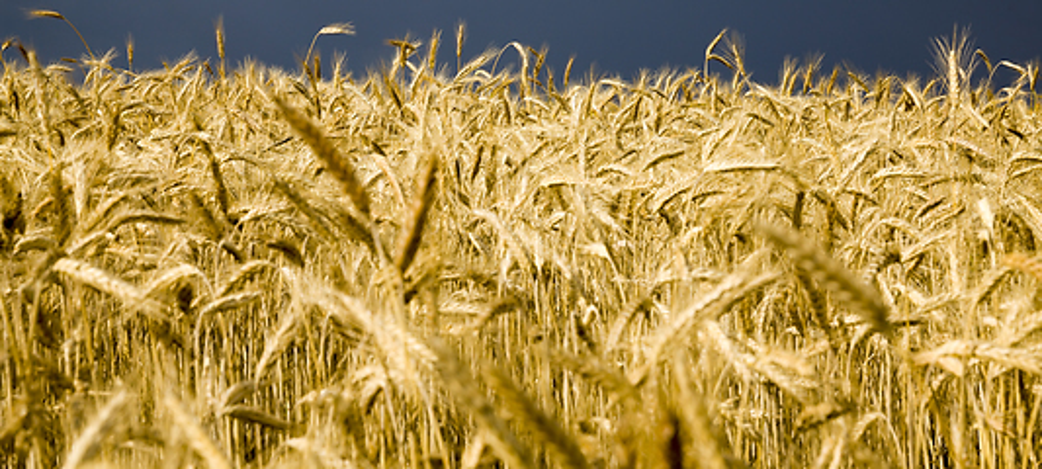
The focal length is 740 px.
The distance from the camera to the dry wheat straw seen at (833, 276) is 458 millimetres.
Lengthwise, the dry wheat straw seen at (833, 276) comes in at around 100 millimetres.
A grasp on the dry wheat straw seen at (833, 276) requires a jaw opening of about 17 millimetres.
